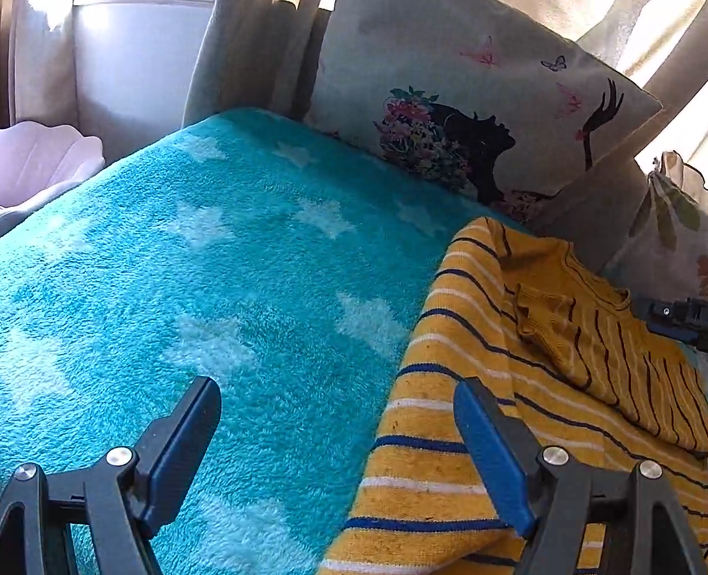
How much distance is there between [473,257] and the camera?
0.260 metres

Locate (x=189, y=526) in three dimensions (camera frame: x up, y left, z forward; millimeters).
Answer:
(-107, 71, 123)

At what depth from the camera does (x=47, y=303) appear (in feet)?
0.538

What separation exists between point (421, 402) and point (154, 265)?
0.611ft

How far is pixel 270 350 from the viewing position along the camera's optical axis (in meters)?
0.205

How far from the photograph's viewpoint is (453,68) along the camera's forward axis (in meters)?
0.302

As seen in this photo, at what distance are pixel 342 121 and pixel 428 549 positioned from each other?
434 millimetres

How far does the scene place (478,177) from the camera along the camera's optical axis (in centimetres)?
39.1

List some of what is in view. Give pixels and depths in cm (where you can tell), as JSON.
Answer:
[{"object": "fluffy turquoise blanket", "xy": [222, 270], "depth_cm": 23.4}, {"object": "pale pink shell-shaped chair", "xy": [22, 170]}]

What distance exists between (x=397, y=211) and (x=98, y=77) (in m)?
0.776

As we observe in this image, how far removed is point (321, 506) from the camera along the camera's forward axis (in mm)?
152

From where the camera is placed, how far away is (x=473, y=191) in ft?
1.369

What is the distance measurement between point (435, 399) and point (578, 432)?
0.500ft

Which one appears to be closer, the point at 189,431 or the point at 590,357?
the point at 189,431

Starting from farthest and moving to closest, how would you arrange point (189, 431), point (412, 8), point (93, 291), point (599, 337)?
point (599, 337) → point (412, 8) → point (93, 291) → point (189, 431)

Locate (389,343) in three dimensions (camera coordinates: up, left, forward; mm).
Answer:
(-37, -24, 239)

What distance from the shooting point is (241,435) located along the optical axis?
0.542 ft

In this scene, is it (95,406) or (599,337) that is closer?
(95,406)
